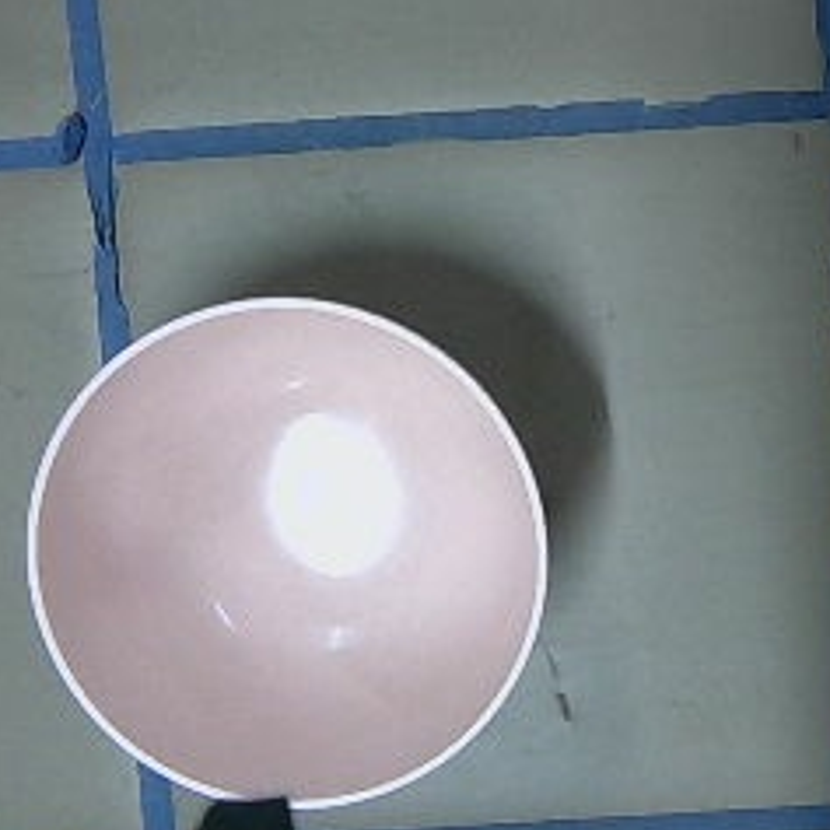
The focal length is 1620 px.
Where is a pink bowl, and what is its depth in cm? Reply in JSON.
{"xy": [281, 509], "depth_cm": 52.8}
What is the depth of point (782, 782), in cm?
54.3
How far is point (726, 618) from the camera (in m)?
0.537
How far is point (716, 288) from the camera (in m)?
0.526
